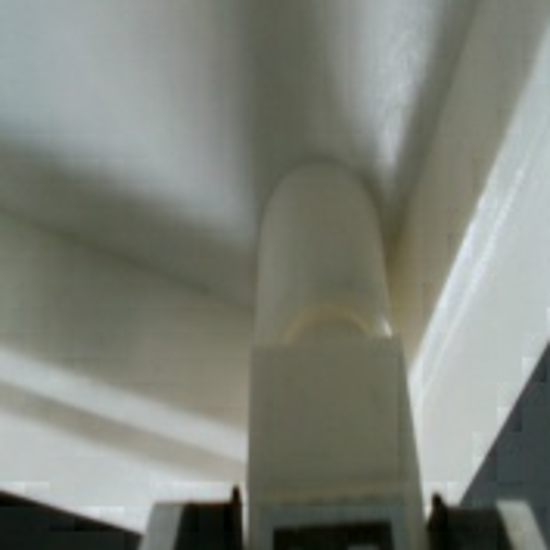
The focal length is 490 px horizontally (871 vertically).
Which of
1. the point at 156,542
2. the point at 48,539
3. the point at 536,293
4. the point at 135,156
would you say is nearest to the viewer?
the point at 156,542

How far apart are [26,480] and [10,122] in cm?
5.1

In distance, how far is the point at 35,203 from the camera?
0.127 m

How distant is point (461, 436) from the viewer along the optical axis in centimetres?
12.2

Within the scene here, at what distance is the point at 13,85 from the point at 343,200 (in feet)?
0.252

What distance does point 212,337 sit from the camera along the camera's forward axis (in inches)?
5.11

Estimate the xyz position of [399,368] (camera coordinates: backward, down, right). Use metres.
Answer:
(-0.078, 0.008, 0.020)

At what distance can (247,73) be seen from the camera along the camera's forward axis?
114 mm

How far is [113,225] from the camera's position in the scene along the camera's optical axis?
0.424 feet

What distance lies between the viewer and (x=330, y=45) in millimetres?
110

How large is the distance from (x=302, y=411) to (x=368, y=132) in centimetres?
5.4

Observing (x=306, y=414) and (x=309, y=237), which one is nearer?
(x=306, y=414)

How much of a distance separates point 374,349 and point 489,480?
0.118 m

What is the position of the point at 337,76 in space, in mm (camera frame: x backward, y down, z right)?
(-113, -26, 14)

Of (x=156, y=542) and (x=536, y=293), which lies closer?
(x=156, y=542)

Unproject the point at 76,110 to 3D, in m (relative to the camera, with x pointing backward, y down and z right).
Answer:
(-0.119, -0.022, -0.046)

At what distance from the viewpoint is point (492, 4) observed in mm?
96

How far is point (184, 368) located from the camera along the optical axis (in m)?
0.123

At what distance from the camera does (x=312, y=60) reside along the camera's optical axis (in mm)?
112

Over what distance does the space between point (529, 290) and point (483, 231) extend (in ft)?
0.050

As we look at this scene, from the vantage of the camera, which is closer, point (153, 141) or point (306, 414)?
point (306, 414)

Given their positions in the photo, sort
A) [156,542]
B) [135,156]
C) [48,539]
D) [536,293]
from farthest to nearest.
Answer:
1. [48,539]
2. [135,156]
3. [536,293]
4. [156,542]

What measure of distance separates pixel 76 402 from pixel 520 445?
140 mm
